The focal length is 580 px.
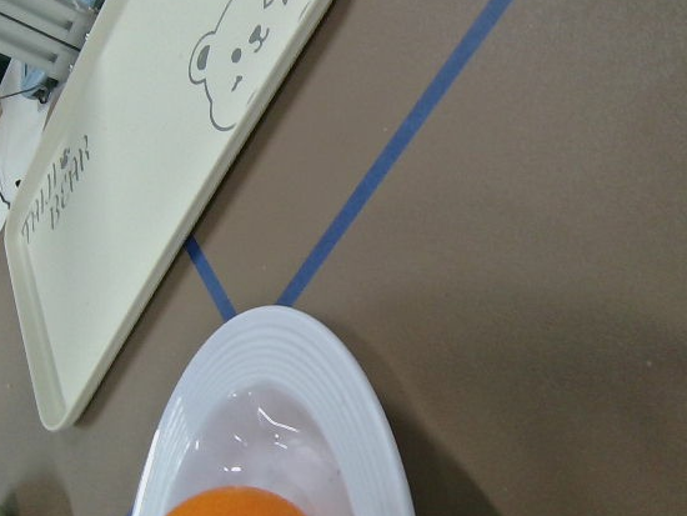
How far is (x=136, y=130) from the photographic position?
0.43 metres

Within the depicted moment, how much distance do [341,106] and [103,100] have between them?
0.948 feet

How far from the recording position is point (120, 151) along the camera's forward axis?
442 millimetres

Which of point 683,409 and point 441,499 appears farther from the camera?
point 441,499

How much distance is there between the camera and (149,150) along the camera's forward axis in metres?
0.41

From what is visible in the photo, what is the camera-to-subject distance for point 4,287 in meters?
0.57

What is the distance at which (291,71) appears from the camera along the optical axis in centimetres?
31.9

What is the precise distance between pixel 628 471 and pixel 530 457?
30 millimetres

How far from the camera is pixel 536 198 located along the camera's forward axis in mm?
204

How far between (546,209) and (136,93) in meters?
0.35

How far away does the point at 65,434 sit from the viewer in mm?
421

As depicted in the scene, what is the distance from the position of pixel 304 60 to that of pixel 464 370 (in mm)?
192

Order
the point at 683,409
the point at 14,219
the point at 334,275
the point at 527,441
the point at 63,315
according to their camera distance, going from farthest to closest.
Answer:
the point at 14,219 → the point at 63,315 → the point at 334,275 → the point at 527,441 → the point at 683,409

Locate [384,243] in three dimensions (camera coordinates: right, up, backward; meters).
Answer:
(0.018, 0.006, -0.249)

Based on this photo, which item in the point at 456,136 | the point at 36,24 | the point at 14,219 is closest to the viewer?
the point at 456,136

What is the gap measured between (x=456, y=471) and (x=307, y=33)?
0.23 metres

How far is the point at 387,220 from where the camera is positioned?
24.9cm

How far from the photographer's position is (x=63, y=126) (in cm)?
53.2

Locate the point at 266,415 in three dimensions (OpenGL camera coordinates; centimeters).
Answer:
(-3.1, -6.4, -23.5)

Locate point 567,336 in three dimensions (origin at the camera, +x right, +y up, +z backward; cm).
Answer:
(7.3, -2.6, -18.7)

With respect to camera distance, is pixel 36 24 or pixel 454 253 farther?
pixel 36 24

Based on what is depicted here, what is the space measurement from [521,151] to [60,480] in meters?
0.39

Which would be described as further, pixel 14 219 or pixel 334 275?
pixel 14 219
